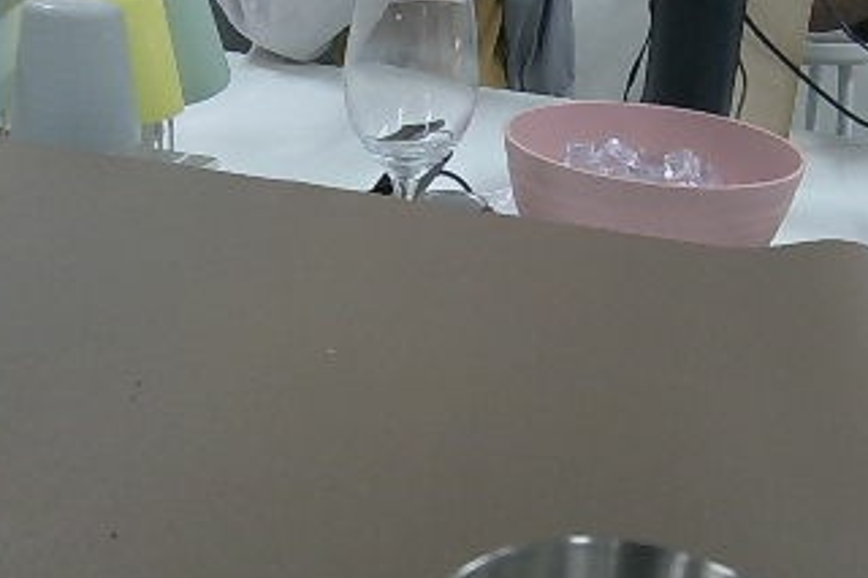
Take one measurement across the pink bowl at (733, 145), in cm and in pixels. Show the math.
True size ≈ 17.6 cm
Opposite edges: (506, 149), (793, 190)
Size in pixels = √((793 - 506)² + (190 - 149)²) = 290 px
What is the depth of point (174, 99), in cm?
83.1
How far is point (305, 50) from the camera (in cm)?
132.5
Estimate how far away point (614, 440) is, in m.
0.430
